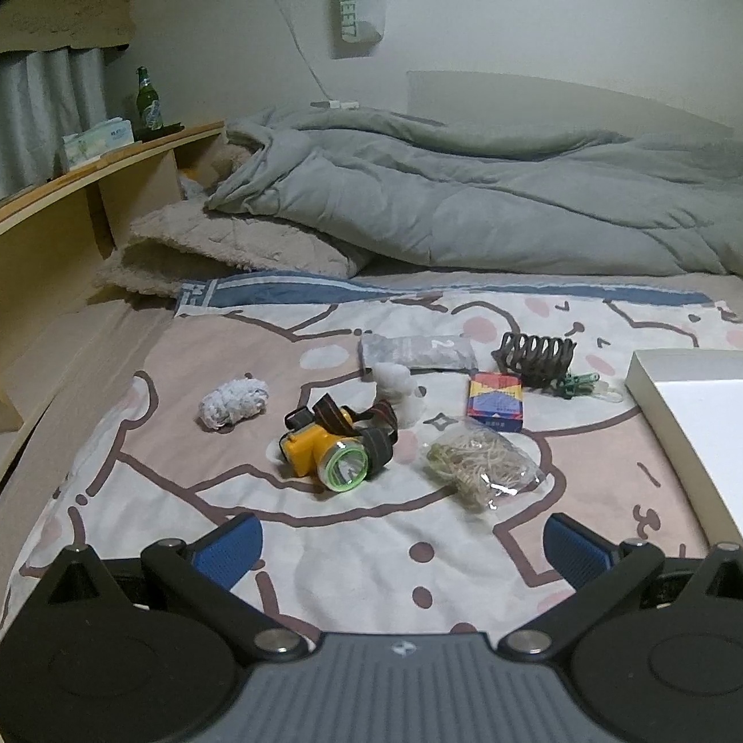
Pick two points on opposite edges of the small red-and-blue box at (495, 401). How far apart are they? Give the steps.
Physical span ≈ 6.0 cm
Edges: (468, 398), (522, 404)
Span in pixels = √((522 − 468)² + (404 − 398)²) = 54 px
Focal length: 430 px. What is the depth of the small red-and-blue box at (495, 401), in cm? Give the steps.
Distance = focal length × physical span / span in pixels = 430 × 6.0 / 54 = 47.8 cm
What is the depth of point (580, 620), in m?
0.064
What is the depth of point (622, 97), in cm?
90.2
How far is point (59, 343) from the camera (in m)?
0.571
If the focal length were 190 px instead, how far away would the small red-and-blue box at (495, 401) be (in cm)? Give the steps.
Distance = focal length × physical span / span in pixels = 190 × 6.0 / 54 = 21.1 cm
